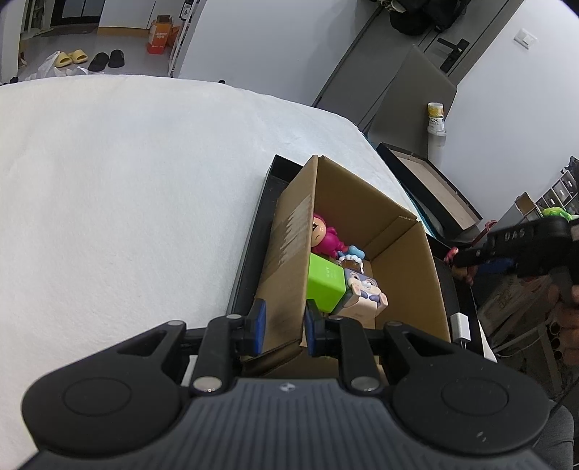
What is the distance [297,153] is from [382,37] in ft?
4.217

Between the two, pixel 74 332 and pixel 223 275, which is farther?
pixel 223 275

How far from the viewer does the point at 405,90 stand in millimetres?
748

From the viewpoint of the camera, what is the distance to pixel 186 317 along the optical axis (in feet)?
0.690

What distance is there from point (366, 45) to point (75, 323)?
172.2 centimetres

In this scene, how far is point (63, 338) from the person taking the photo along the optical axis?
0.146 metres

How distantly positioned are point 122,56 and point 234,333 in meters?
1.905

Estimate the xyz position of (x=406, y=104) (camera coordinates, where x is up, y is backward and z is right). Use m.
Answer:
(0.474, -0.786, 0.410)

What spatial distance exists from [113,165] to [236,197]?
0.163 metres

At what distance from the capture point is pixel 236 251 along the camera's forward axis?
0.277 m

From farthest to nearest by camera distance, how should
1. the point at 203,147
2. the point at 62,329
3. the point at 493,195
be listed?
the point at 493,195 → the point at 203,147 → the point at 62,329

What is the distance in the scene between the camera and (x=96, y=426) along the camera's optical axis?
0.037 metres

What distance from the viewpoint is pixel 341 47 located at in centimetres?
130.8

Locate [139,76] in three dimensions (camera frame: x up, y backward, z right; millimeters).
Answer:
(328, -405, -295)

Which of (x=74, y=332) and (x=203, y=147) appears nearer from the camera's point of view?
(x=74, y=332)

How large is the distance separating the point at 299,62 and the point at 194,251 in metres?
1.536

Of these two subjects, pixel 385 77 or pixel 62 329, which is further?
pixel 385 77

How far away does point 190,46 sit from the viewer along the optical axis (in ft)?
3.507

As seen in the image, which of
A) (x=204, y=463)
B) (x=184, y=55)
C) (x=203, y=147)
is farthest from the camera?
(x=184, y=55)

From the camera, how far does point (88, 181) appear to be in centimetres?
24.0

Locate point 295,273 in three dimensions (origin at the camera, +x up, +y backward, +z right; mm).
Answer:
(-19, -162, 5)

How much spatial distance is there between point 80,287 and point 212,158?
0.246 meters

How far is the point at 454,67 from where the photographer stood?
82.8 centimetres
